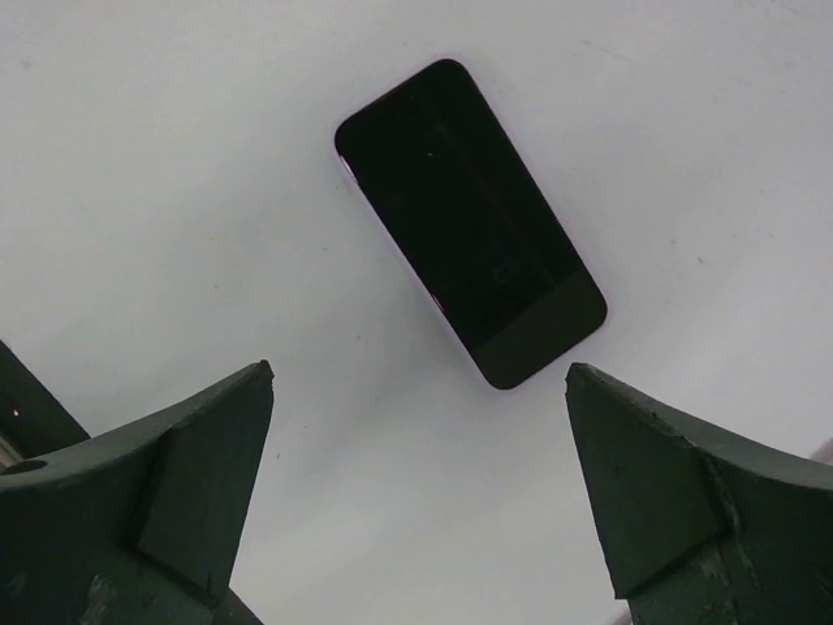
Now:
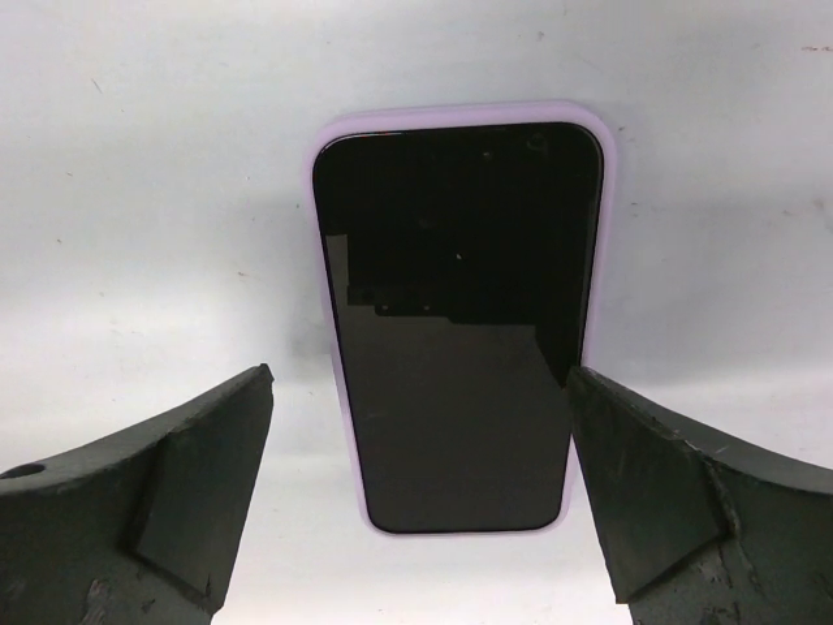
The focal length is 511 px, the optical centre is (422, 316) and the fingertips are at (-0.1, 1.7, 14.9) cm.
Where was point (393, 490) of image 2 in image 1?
[494, 350]
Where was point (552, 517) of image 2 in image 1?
[603, 317]
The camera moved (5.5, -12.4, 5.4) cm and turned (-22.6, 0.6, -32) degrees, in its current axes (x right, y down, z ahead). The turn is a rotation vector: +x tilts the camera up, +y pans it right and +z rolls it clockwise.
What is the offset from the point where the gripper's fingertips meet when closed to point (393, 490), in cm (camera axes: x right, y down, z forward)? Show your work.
Same point in image 1: (494, 350)
Lens distortion: small
Without the rotation = (494, 350) rotated by (22.6, -0.6, 32) degrees = (518, 187)
Parallax in y = 187 − 490 = -303 px
Pixels from centre = 187 − 316 = -129 px
Depth = (focal length × move down − pixels from centre × move ahead) / parallax = (511 × (-12.4) − (-129) × 5.4) / (-303) = (-6336.4 − (-696.6)) / (-303) = -5639.8 / (-303) = 18.6 cm
Right of the camera = (x − centre x) × depth / focal length = (393 − 422) × 18.6 / 511 = -1.1 cm
Down from the camera = (y − centre y) × depth / focal length = (490 − 316) × 18.6 / 511 = 6.3 cm
Offset = (right, down, depth) − fingertips = (-1.1, 6.3, 18.6) − (-0.1, 1.7, 14.9) = (-1.0, 4.6, 3.7) cm
If I closed now, would that point be between the fingertips? no
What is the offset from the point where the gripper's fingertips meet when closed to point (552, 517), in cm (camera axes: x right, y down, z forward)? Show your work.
Same point in image 1: (603, 317)
Lens distortion: small
Without the rotation = (603, 317) rotated by (22.6, -0.6, 32) degrees = (631, 219)
Parallax in y = 219 − 517 = -298 px
Pixels from centre = 219 − 316 = -97 px
Depth = (focal length × move down − pixels from centre × move ahead) / parallax = (511 × (-12.4) − (-97) × 5.4) / (-298) = (-6336.4 − (-523.8)) / (-298) = -5812.6 / (-298) = 19.5 cm
Right of the camera = (x − centre x) × depth / focal length = (552 − 422) × 19.5 / 511 = 5.0 cm
Down from the camera = (y − centre y) × depth / focal length = (517 − 316) × 19.5 / 511 = 7.7 cm
Offset = (right, down, depth) − fingertips = (5.0, 7.7, 19.5) − (-0.1, 1.7, 14.9) = (5.1, 6.0, 4.6) cm
If I closed now, would that point be between the fingertips? no
